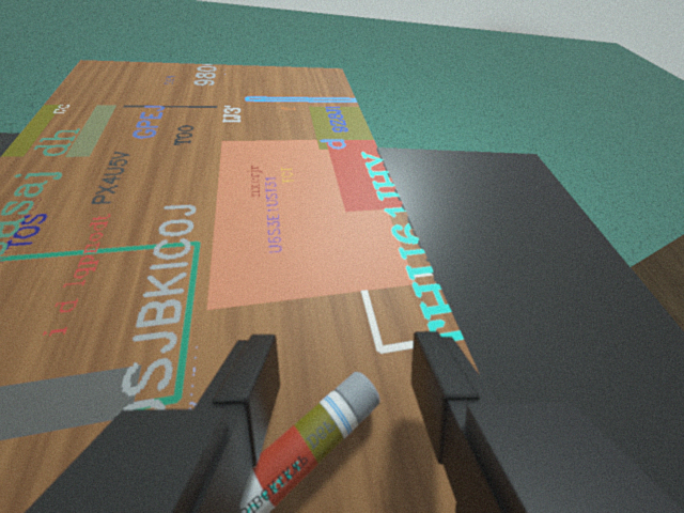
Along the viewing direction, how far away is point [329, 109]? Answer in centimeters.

Depth: 23.6 cm.

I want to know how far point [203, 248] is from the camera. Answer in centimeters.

14.1 cm, roughly.

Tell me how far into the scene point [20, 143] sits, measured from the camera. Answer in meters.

Depth: 0.173 m.

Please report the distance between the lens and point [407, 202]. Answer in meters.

Estimated at 0.177 m.

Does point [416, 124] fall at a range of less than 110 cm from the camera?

No

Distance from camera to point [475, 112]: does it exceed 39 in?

Yes

